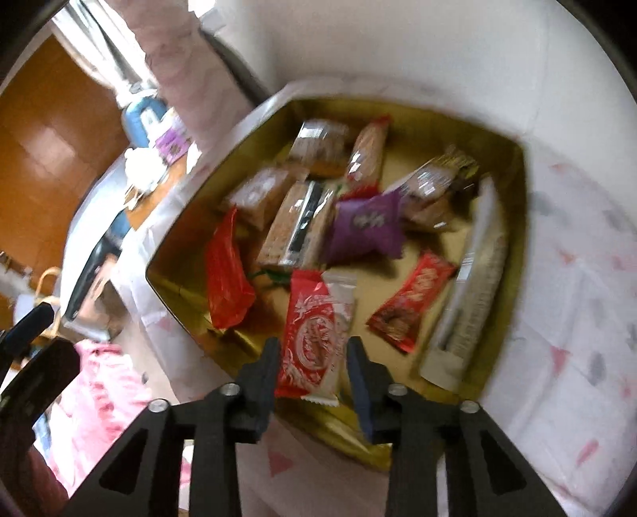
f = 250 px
The red-and-white snack packet at pixel (x=315, y=338) is at a depth of 150mm.
The photo places point (x=276, y=250) at a depth of 190mm.
Looking through the camera, point (x=430, y=407) is about 66mm away.
Of point (x=417, y=323) and point (x=401, y=154), the shallower in depth is point (x=417, y=323).
Measured from the camera, point (x=268, y=148) is 265mm away.
